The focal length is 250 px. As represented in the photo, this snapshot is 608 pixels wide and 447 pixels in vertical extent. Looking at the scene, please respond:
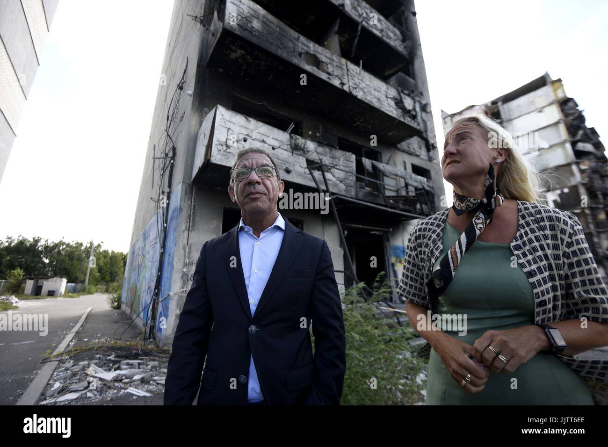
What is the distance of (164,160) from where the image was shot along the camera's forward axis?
343 inches

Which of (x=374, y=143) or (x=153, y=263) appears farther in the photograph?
(x=374, y=143)

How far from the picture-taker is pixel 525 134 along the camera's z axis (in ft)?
42.2

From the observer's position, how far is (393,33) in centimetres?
1110

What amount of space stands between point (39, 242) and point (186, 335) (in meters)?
7.39

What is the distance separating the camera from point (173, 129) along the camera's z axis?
859 cm

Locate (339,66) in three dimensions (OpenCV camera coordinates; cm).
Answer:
(120, -524, 822)

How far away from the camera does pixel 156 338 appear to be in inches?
247

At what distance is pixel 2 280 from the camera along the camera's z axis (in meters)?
5.19

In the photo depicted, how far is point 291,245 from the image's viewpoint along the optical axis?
5.20ft

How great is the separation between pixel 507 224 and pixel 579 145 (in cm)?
1541

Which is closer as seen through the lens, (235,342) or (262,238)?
(235,342)

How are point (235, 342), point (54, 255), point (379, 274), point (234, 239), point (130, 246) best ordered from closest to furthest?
point (235, 342), point (234, 239), point (379, 274), point (54, 255), point (130, 246)

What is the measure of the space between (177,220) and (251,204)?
5.21 meters

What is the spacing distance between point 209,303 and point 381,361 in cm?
216

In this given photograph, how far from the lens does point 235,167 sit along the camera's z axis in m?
1.88

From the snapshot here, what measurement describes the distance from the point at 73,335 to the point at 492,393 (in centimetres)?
975

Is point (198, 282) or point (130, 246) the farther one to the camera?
point (130, 246)

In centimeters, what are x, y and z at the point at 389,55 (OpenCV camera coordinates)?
(398, -784, 1148)

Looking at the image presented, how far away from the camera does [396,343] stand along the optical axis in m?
2.86

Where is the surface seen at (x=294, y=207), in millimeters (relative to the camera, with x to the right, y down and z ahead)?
(-302, -494, 7758)

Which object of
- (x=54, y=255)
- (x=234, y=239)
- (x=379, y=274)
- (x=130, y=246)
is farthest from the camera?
(x=130, y=246)

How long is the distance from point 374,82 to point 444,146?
925cm
